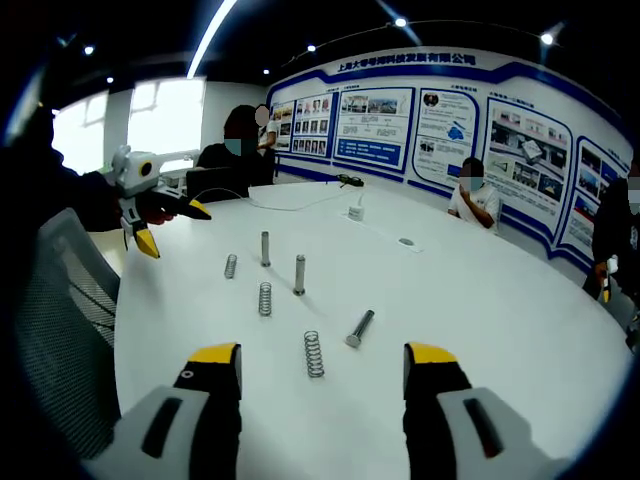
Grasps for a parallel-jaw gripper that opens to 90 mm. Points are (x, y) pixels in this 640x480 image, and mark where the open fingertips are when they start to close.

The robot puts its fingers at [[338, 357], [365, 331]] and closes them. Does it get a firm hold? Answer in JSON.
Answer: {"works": false, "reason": "finger_hits_object"}

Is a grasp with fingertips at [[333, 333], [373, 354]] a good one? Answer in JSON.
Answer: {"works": true}

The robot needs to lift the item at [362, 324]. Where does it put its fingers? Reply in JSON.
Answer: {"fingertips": [[349, 323], [373, 333]]}

